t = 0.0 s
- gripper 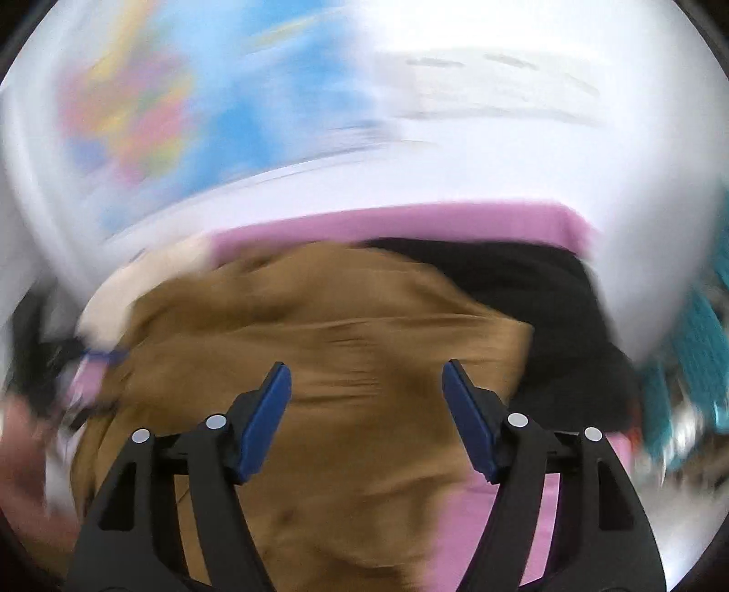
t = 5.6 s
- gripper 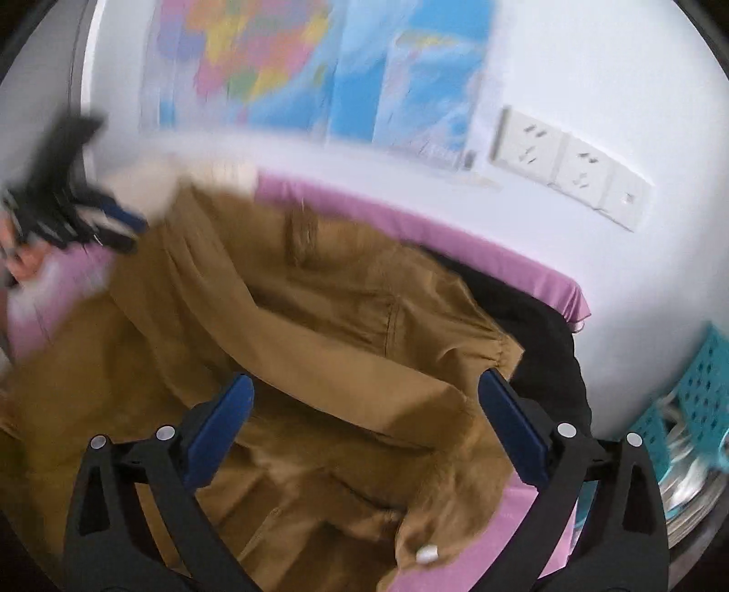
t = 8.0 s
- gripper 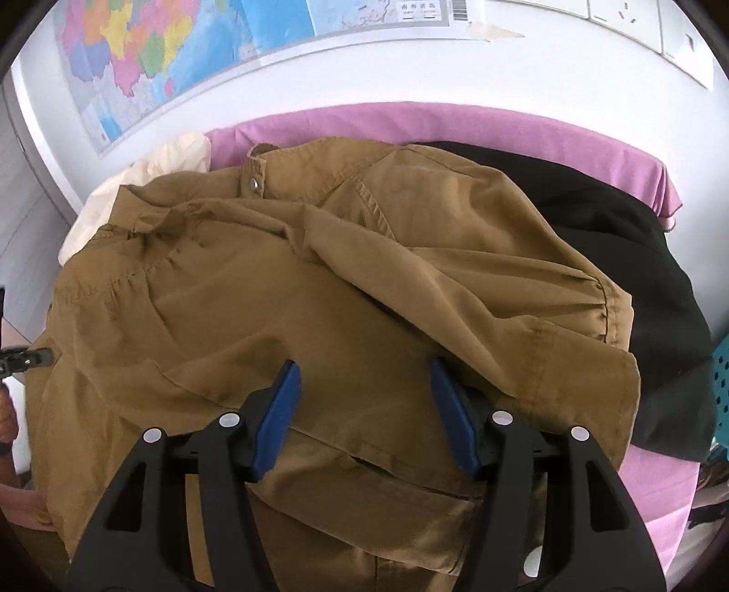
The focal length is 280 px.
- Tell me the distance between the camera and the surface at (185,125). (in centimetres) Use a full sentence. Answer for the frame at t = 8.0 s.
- The range from the camera to the surface at (185,125) is 34.2 cm.
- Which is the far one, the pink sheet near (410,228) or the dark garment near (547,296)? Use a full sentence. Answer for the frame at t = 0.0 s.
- Out of the pink sheet near (410,228) and the dark garment near (547,296), the one further from the camera is the pink sheet.
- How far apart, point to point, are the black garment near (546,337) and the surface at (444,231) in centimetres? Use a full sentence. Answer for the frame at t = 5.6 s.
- The distance of the black garment near (546,337) from the surface at (444,231) is about 20.8 cm.
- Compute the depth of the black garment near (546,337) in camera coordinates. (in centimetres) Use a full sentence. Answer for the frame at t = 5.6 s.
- The black garment near (546,337) appears at a camera distance of 27.5 cm.
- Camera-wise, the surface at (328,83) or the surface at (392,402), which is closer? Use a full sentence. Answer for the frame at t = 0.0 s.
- Of the surface at (392,402) and the surface at (328,83), the one nearer the lens is the surface at (392,402).
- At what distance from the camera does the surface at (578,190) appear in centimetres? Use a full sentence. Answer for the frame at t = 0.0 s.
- By my estimate, the surface at (578,190) is 24.9 cm from the camera.
